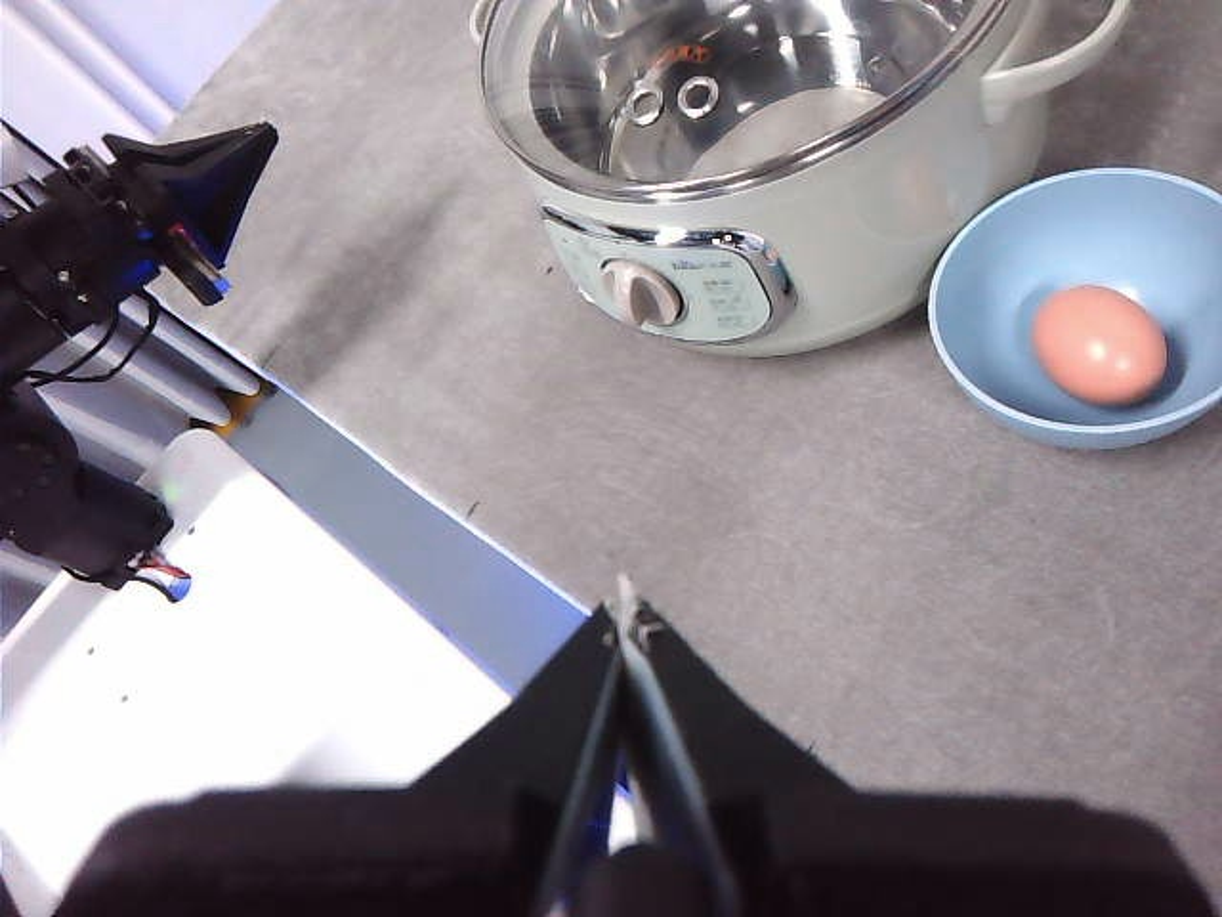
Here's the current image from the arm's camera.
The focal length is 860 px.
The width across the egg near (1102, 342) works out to 5.8 centimeters.
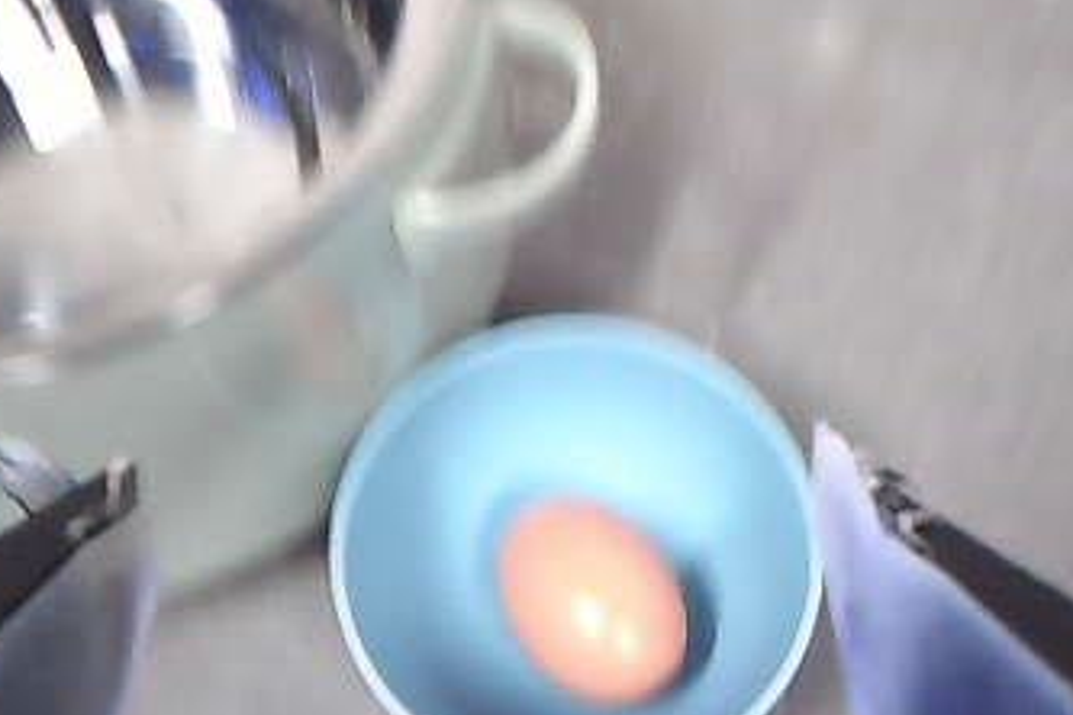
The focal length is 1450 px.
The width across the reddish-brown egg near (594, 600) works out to 5.7 centimeters.
